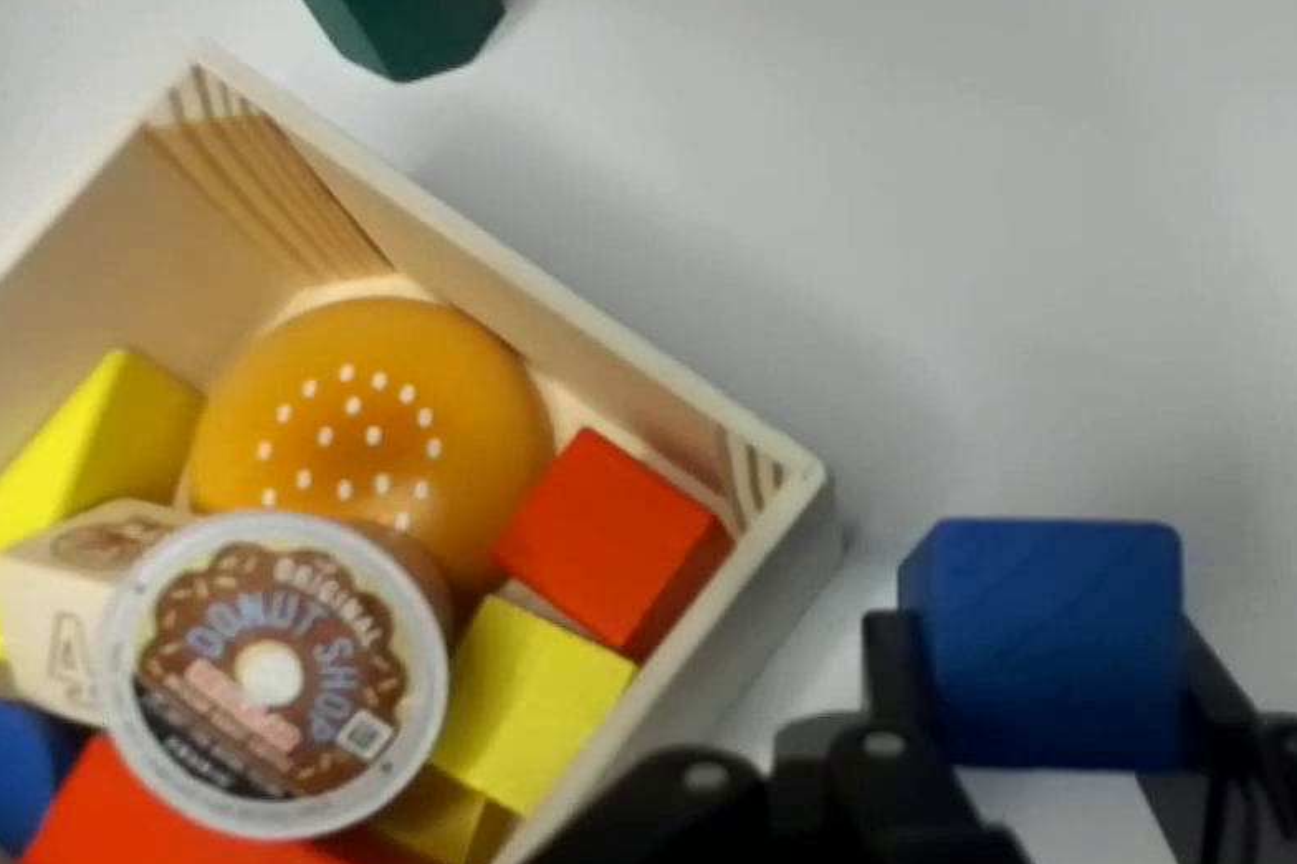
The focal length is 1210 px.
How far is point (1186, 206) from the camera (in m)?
0.250
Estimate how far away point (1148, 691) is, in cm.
14.2
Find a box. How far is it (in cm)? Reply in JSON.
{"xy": [235, 224], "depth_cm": 22.5}
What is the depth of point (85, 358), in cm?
21.5
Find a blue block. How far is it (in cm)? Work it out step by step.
Pixel: (1036, 596)
Edges: (925, 644), (1180, 644)
Span in the image = 1180 - 925 = 255 px
Actual span ~ 3.0 cm
Depth = focal length * actual span / span in the image = 1210 * 3.0 / 255 = 14.2 cm
